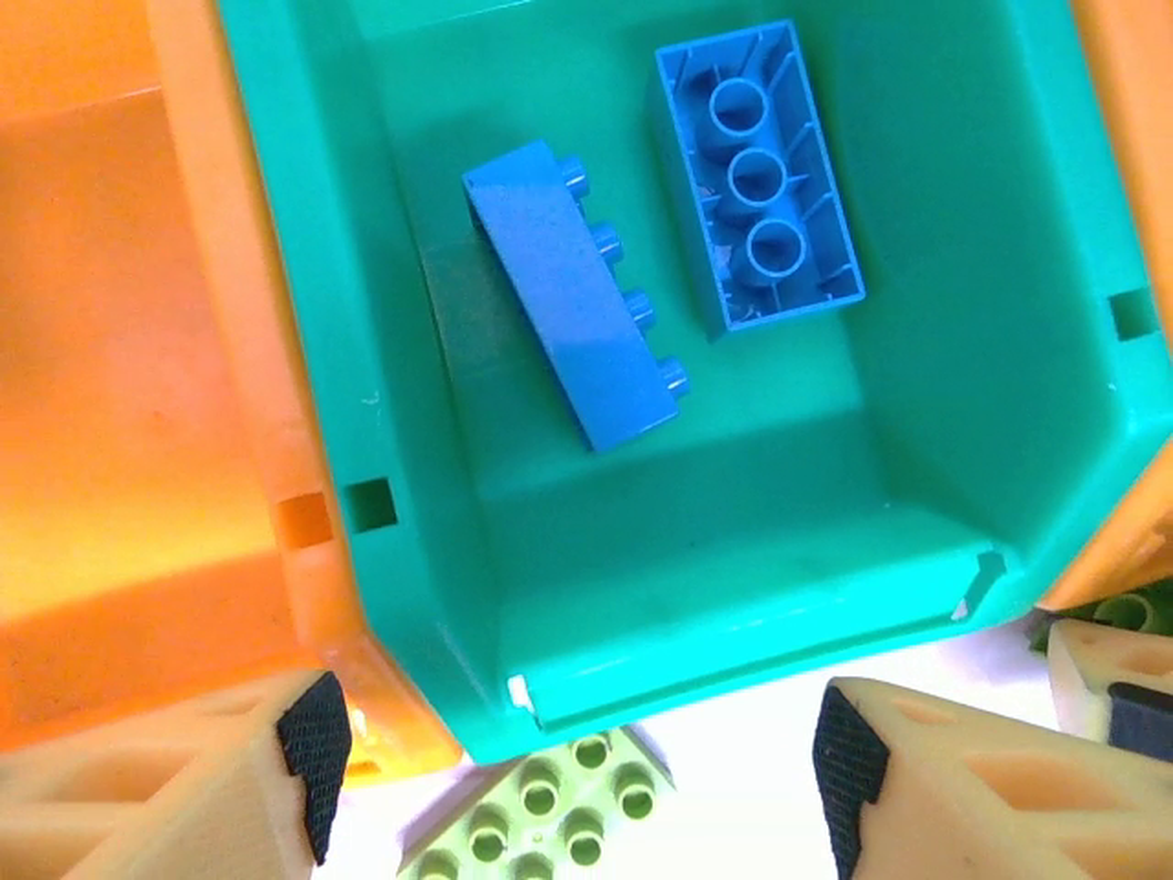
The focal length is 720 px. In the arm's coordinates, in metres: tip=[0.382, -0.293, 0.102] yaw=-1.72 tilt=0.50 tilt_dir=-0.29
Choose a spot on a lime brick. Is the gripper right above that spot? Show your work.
Lime brick: pixel (541, 807)
Spot straight below the gripper: (563, 637)
Error right in the picture ~ -0.003 m
Error up in the picture ~ -0.048 m
Picture right, in the arm's axes = (cos(yaw), sin(yaw)) = (cos(-1.72), sin(-1.72)) = (-0.149, -0.989)
Picture up, in the arm's axes = (-sin(yaw), cos(yaw)) = (0.989, -0.149)
Move = error right * picture right + error up * picture up = -0.003 * (-0.149, -0.989) + (-0.048) * (0.989, -0.149) = (-0.047, 0.010) m
Target = tip + move = (0.382, -0.293) + (-0.047, 0.010) = (0.335, -0.283) m
Length of the move = sqrt((-0.047)**2 + 0.010**2) = 0.048 m
Lined up (within 0.02 m)? 0.048 >= 0.02, so no
